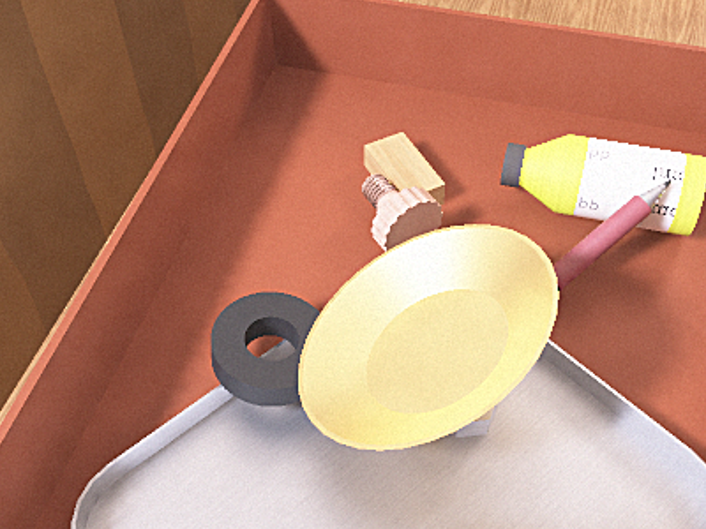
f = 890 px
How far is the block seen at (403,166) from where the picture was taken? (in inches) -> around 25.2 inches
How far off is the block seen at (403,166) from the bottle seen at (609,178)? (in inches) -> around 5.7 inches
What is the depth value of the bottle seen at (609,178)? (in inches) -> around 23.2 inches
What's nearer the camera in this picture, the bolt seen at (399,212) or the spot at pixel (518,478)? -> the spot at pixel (518,478)
